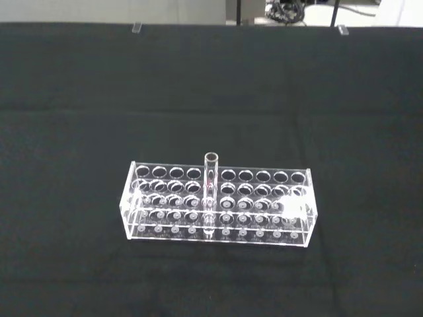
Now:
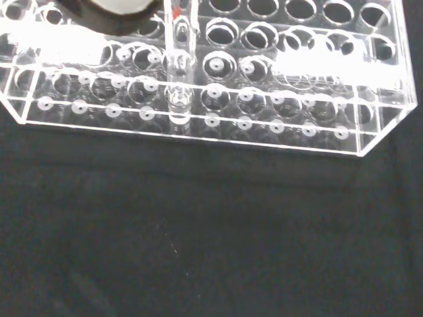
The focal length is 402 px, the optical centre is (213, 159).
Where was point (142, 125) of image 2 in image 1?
[190, 236]
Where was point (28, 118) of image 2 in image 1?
[132, 235]
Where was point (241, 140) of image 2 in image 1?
[242, 241]
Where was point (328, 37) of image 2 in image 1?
[276, 188]
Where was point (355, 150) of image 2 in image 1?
[302, 243]
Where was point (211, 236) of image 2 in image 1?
[228, 291]
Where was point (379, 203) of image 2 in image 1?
[317, 271]
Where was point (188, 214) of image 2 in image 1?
[216, 280]
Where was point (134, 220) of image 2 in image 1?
[188, 284]
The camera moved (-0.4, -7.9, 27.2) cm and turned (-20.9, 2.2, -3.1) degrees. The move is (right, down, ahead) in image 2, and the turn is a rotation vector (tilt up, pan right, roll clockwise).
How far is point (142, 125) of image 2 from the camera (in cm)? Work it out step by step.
Match in image 1: (190, 236)
Lens distortion: small
Without the rotation = (190, 236) rotated by (20.9, -2.2, 3.1) degrees = (174, 86)
Parallax in y = 86 − 125 = -39 px
Pixels from centre = 86 − 159 = -73 px
Depth = (focal length × move down − pixels from centre × move ahead) / parallax = (402 × (-7.9) − (-73) × 27.2) / (-39) = (-3175.8 − (-1985.6)) / (-39) = -1190.2 / (-39) = 30.5 cm
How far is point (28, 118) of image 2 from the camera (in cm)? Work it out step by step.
Match in image 1: (132, 235)
Lens distortion: small
Without the rotation = (132, 235) rotated by (20.9, -2.2, 3.1) degrees = (116, 82)
Parallax in x = 116 − 28 = 88 px
Pixels from centre = 116 − 213 = -97 px
Depth = (focal length × move right − pixels from centre × move ahead) / parallax = (402 × (-0.4) − (-97) × 27.2) / 88 = (-160.8 − (-2638.4)) / 88 = 2477.6 / 88 = 28.2 cm
